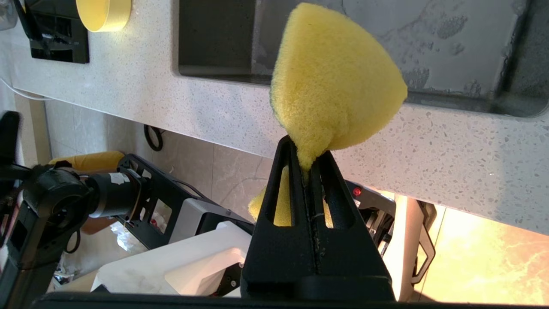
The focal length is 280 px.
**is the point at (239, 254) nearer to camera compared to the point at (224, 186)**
yes

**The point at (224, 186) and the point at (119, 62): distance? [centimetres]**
114.2 cm

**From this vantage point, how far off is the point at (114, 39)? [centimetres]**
57.3 cm

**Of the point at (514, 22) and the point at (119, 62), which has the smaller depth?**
the point at (514, 22)

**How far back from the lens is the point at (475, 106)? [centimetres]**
32.6 cm

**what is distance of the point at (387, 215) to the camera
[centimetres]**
102.4 cm

